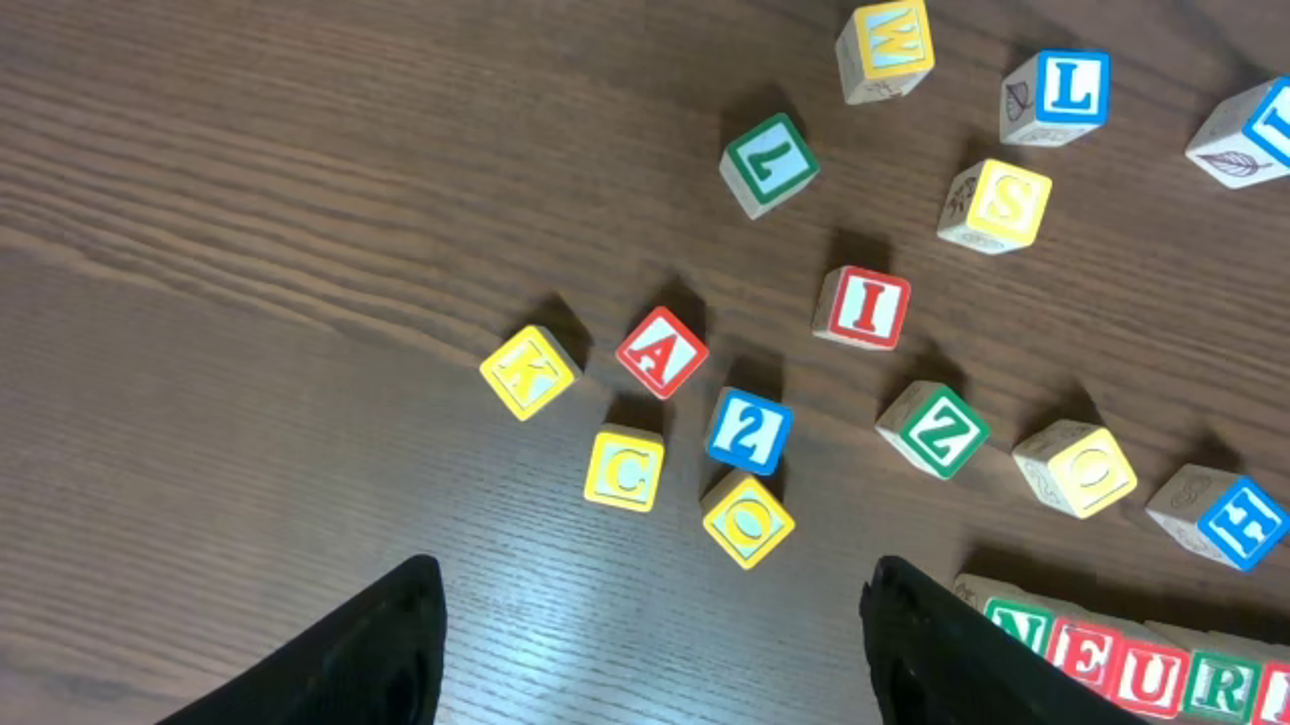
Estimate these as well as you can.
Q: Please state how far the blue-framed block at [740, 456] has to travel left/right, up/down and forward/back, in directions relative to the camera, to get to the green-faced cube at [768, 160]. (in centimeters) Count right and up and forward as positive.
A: [1, 12, 0]
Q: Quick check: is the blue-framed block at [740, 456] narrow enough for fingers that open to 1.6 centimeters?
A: no
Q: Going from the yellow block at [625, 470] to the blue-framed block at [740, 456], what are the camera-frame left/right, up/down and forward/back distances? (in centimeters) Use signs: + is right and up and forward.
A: [5, 1, 0]
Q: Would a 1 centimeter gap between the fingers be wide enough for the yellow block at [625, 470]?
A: no
